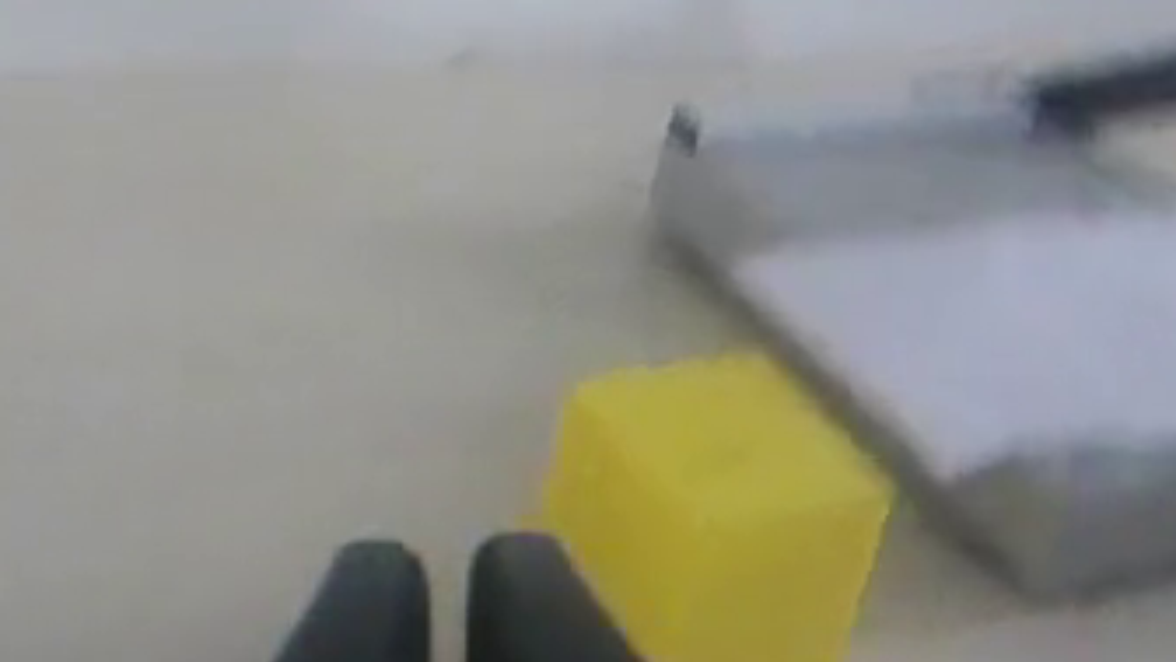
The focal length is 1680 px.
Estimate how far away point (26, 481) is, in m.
0.450
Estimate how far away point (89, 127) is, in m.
0.633
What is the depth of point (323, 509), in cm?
46.0
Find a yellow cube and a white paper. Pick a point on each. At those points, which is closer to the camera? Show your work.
Yellow cube: pixel (719, 513), depth ≈ 38.6 cm
White paper: pixel (999, 338), depth ≈ 52.7 cm
Comparison: 38.6 < 52.7
Closer: yellow cube
